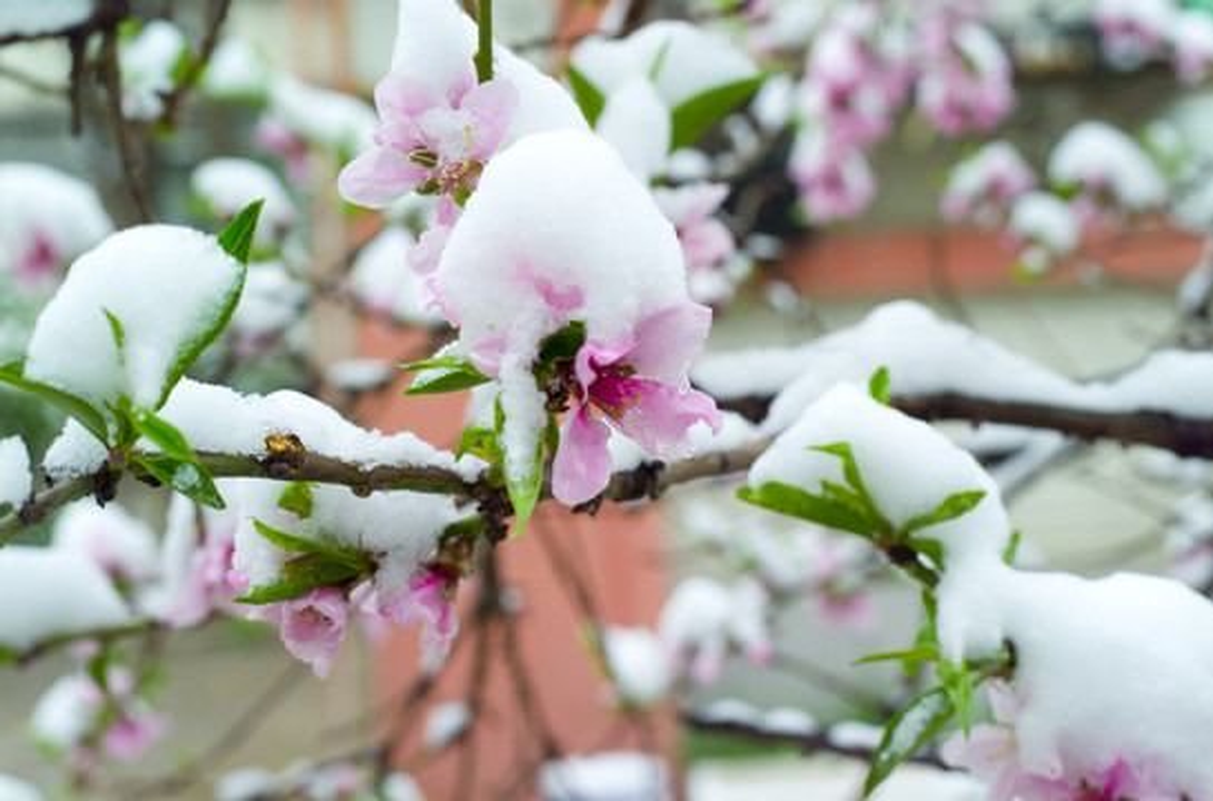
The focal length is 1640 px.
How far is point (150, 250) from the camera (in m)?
0.27
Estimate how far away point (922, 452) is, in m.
0.31
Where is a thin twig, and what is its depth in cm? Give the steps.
Pixel: (123, 123)
Edges: (103, 32), (143, 221)
Apparent span = √((143 - 103)² + (221 - 32)²) = 193 px
True span ≈ 5.3 cm
Distance from the camera = focal length · true span / apparent span = 1640 · 5.3 / 193 = 45.0 cm
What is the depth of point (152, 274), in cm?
26.8
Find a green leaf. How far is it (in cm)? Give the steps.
Pixel: (230, 301)
Edges: (159, 408), (261, 201)
Apparent span = √((261 - 159)² + (408 - 201)²) = 231 px
True span ≈ 3.8 cm
Distance from the camera = focal length · true span / apparent span = 1640 · 3.8 / 231 = 27.0 cm
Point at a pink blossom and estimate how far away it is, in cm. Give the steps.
Pixel: (633, 399)
Edges: (557, 497), (706, 308)
Apparent span = √((706 - 557)² + (497 - 308)²) = 241 px
True span ≈ 3.8 cm
Distance from the camera = focal length · true span / apparent span = 1640 · 3.8 / 241 = 25.9 cm
